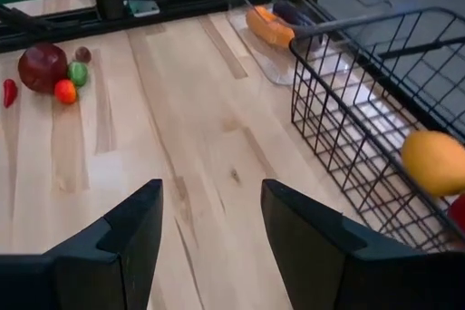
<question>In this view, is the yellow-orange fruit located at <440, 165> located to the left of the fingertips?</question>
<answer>no</answer>
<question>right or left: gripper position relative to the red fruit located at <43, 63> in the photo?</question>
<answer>right</answer>
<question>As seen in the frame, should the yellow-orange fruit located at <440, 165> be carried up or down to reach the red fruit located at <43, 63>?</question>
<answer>up</answer>
